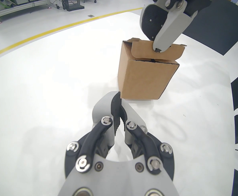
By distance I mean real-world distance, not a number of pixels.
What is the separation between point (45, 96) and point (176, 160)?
272 millimetres

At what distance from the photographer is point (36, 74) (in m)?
0.215

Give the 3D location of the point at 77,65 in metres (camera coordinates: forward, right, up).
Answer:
(0.249, -0.109, 0.085)

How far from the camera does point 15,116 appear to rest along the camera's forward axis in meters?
0.157

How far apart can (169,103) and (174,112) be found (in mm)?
23

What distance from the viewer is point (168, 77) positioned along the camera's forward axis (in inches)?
6.54

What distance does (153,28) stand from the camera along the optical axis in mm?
130

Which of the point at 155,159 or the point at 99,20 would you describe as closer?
the point at 155,159

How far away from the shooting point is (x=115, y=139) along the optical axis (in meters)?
0.161

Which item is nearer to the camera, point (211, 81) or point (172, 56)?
point (172, 56)

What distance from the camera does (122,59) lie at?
0.182 meters

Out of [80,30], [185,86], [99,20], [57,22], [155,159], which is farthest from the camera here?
[57,22]

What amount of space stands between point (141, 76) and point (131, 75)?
1.6cm

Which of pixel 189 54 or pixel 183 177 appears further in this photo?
pixel 189 54

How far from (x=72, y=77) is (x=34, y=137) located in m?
0.142

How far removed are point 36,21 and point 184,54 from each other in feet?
8.522

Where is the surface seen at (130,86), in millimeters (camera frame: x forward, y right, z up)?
(174, 22, 21)

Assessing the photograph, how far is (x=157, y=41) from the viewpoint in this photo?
0.124 meters

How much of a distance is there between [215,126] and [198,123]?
0.048 m

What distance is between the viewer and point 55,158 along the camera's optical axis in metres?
0.134

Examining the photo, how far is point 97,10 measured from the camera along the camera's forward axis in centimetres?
237.3

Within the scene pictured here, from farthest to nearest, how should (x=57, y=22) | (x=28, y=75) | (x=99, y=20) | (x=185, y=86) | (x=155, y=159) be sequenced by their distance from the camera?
(x=57, y=22) > (x=99, y=20) > (x=185, y=86) > (x=28, y=75) > (x=155, y=159)

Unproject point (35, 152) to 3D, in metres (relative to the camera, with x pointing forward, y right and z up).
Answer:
(0.133, -0.126, -0.083)
